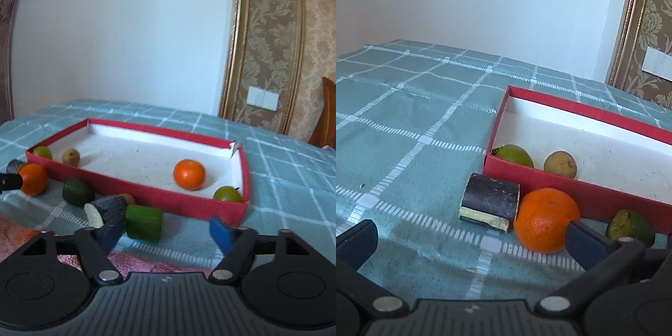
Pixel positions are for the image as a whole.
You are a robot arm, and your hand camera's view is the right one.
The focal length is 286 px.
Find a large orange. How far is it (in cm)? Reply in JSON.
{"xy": [545, 220], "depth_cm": 16.0}
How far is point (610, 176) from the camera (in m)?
0.265
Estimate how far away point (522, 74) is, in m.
0.538
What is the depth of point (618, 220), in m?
0.179
